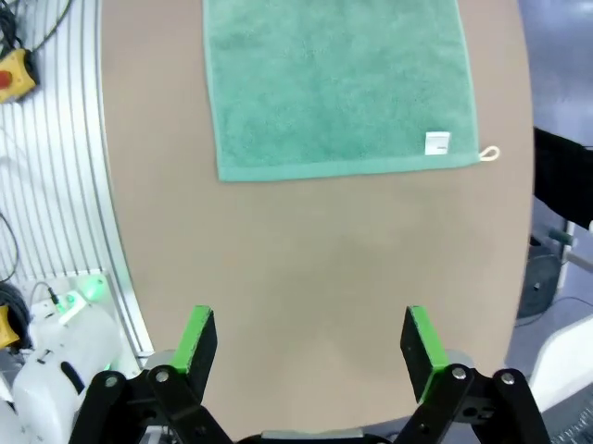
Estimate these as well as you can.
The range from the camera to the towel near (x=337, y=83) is 37 cm.
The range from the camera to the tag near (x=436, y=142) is 40 cm.
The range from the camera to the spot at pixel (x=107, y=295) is 55 cm.
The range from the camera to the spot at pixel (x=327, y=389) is 49 cm.
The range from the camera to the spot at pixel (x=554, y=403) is 62 cm.
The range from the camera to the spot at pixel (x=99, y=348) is 51 cm.
